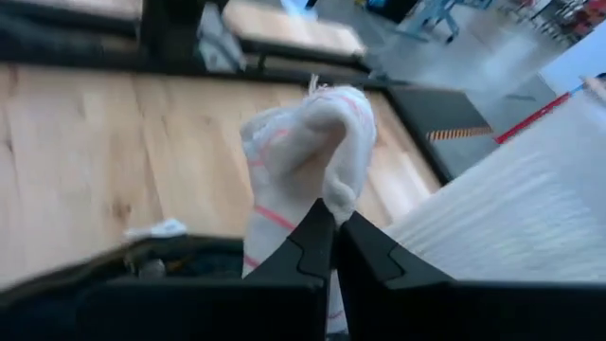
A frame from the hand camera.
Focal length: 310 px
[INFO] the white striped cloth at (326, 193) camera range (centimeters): 9.9
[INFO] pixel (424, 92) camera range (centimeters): 231.3
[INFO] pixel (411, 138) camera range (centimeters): 52.7
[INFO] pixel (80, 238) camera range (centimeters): 22.7
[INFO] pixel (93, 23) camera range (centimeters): 32.3
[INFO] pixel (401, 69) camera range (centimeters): 235.0
